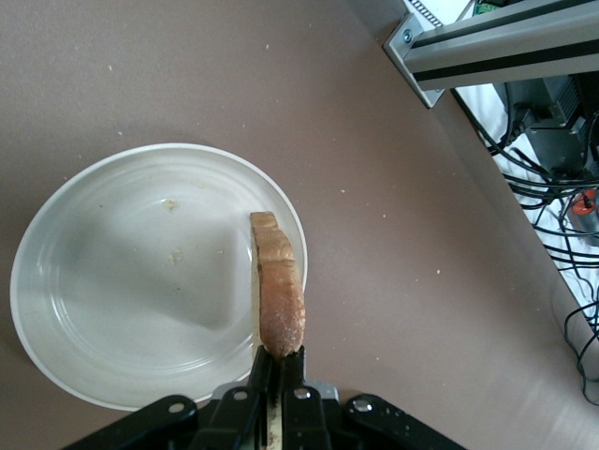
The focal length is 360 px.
Determine the distance from pixel (578, 157) to pixel (441, 179). Measure in centimetres. Just the number. 20.2
What depth would a depth sensor at the camera report for pixel (420, 337) (centimetres)? Just the number. 45.1
Distance, pixel (79, 79) to pixel (419, 427) (centimetres)? Just the number. 25.8
Estimate the camera's range to pixel (351, 184). Measure in centimetres. Just the number. 34.4
Pixel (578, 157) is how far from the camera (centimetres)? Just the number. 45.1
What's the straight distance from pixel (351, 184) over to pixel (420, 337) (centimetres)? Just the number. 23.0
What is the distance between the camera and pixel (79, 79) (centimetres)? Just the number. 22.4
Depth check: which is nearer the camera, pixel (441, 179) or pixel (283, 418)? pixel (283, 418)
